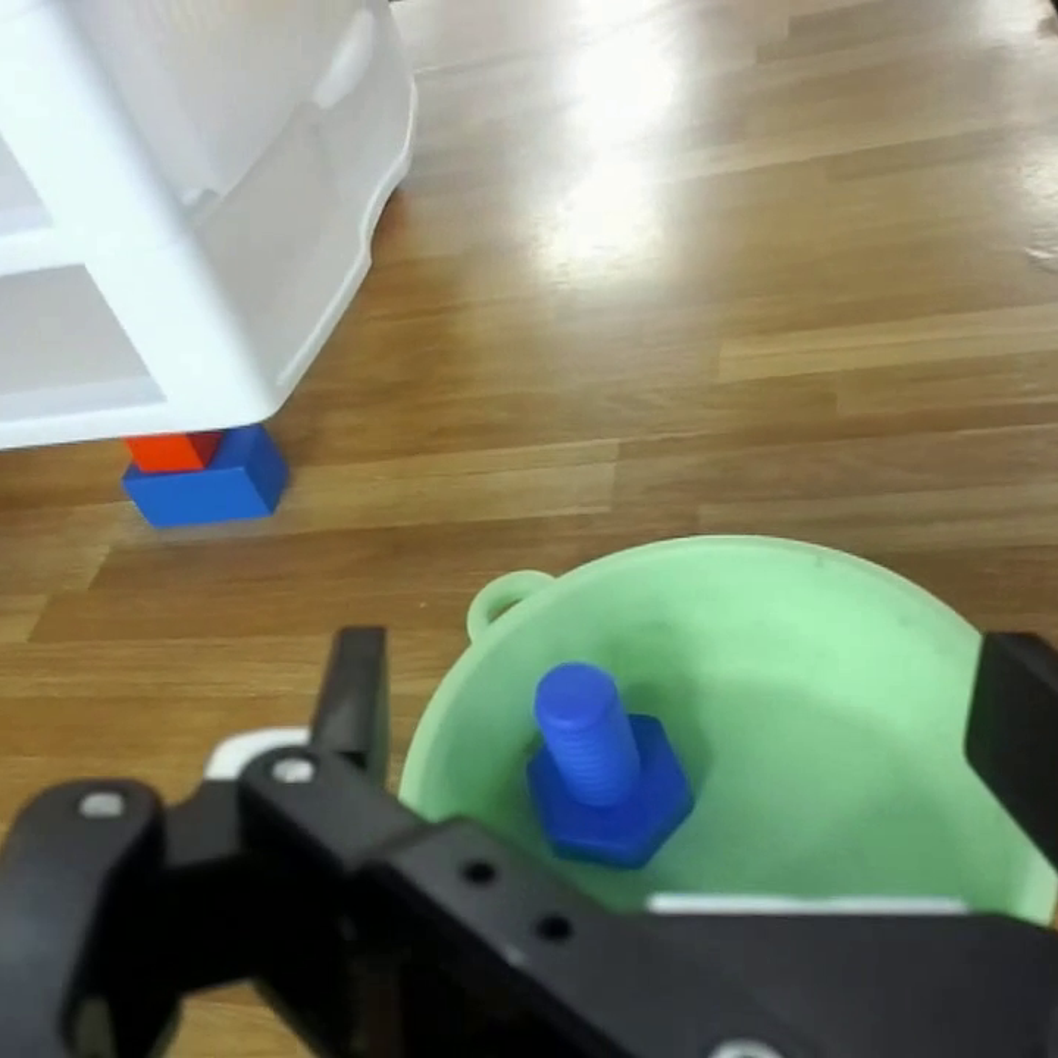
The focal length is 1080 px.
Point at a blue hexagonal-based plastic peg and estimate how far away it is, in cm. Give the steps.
Location: (606, 776)
Endpoints: (532, 797), (665, 734)
Span in pixels = sqrt((665 - 532)^2 + (797 - 734)^2) = 147 px
Actual span ≈ 4.4 cm
Depth = focal length * actual span / span in pixels = 1080 * 4.4 / 147 = 32.3 cm
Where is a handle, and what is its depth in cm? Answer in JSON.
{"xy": [520, 582], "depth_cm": 34.5}
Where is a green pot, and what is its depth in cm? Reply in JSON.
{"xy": [795, 659], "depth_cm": 32.5}
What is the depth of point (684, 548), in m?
0.320
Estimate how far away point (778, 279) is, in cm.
47.6
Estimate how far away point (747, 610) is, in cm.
32.3
